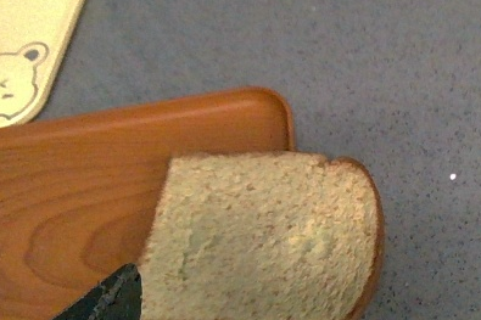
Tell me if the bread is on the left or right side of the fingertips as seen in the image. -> left
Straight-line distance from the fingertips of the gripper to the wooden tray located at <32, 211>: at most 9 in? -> no
